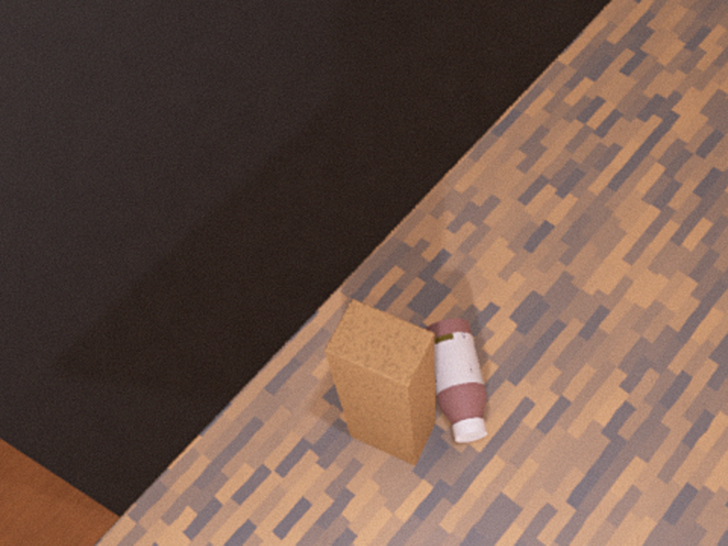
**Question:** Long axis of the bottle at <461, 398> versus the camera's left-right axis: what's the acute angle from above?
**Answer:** 80°

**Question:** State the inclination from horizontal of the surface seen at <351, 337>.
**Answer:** 0°

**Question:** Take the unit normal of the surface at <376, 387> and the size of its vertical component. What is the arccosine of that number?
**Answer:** 90°

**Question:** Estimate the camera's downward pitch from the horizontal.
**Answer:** 64°

